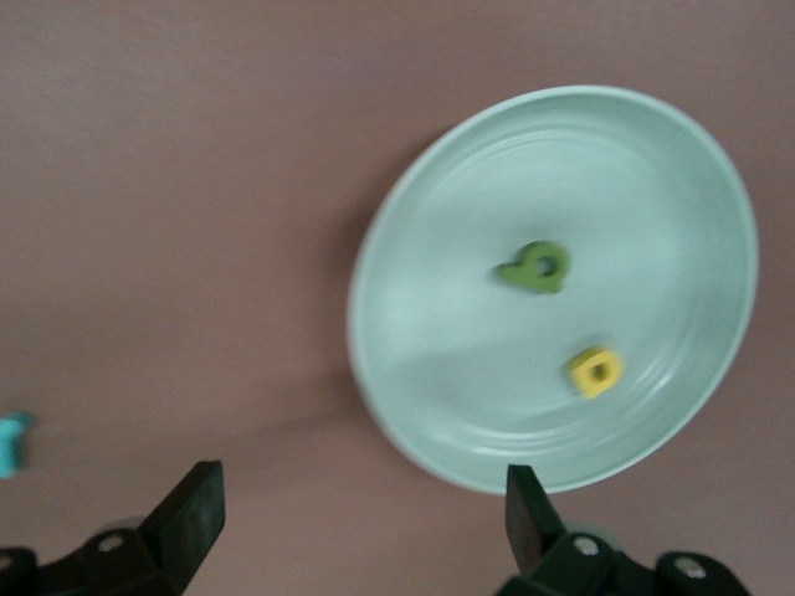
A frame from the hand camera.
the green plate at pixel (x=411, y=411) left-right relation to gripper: Right
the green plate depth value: 244 millimetres
